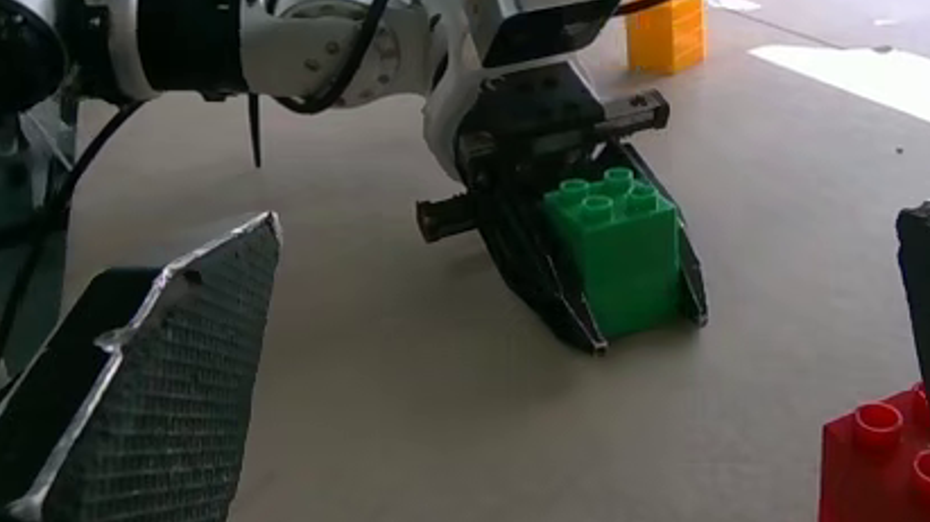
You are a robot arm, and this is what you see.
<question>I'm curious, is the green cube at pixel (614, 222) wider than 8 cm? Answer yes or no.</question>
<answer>No</answer>
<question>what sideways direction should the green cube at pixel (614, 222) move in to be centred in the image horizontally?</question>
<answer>left</answer>
